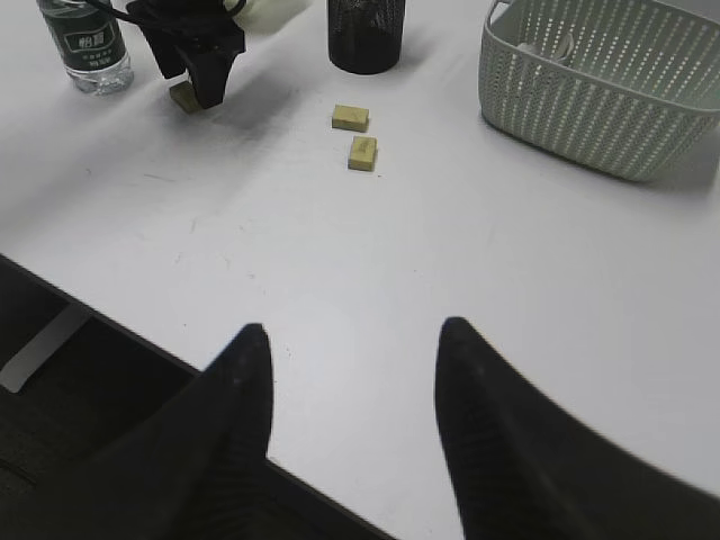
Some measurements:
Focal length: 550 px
[request] What's the depth to the surface at (x=89, y=151) (cm)? Answer in JSON.
[reply] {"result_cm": 48.5}
[request] Given the surface at (x=576, y=314) and the surface at (x=700, y=470), return the one closer to the camera. Answer in JSON.
[reply] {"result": "surface at (x=700, y=470)"}
[request] At what distance from the camera does the surface at (x=282, y=244) appear (cm)? Answer in JSON.
[reply] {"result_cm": 42.7}
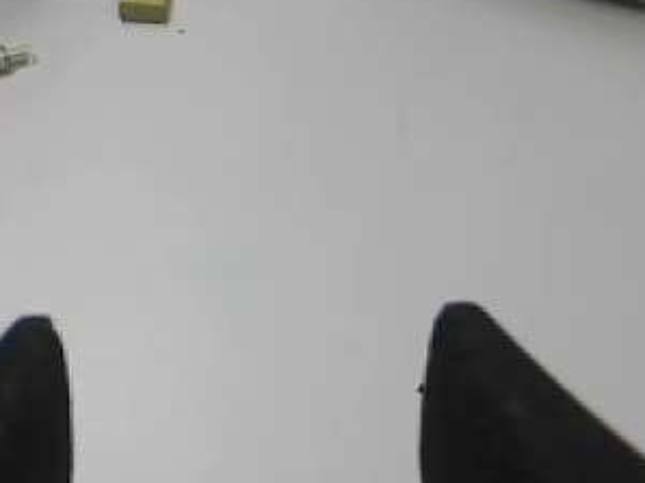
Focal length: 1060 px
[request] What's the depth to the surface at (x=267, y=423) (cm)? Answer in JSON.
[reply] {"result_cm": 36.4}
[request] Given the surface at (x=159, y=471) and the surface at (x=492, y=111), return the one closer to the camera. Answer in JSON.
[reply] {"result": "surface at (x=159, y=471)"}
[request] At what distance from the camera does the surface at (x=169, y=421) appear (cm)? Answer in JSON.
[reply] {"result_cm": 36.2}
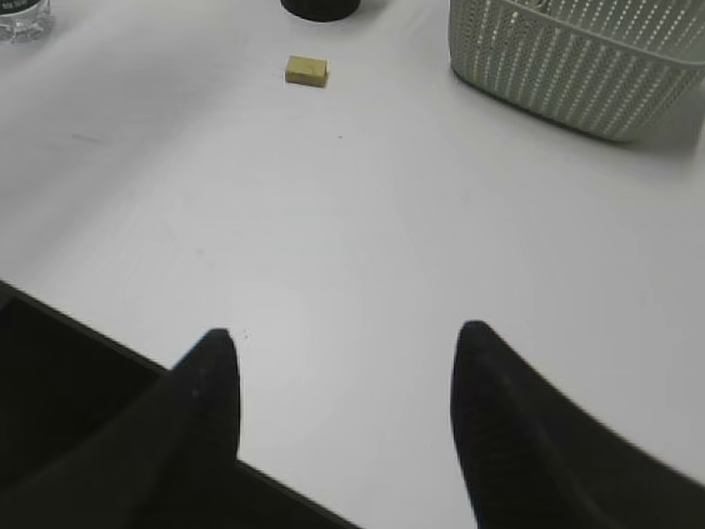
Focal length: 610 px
[request] What's the depth to the surface at (x=306, y=274) (cm)? Answer in JSON.
[reply] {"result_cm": 39.9}
[request] Given the surface at (x=638, y=309) and the surface at (x=604, y=5), return the one closer to the camera. Answer in JSON.
[reply] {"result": "surface at (x=638, y=309)"}
[request] At what distance from the camera does the surface at (x=361, y=315) appear (cm)? Answer in JSON.
[reply] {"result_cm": 38.4}
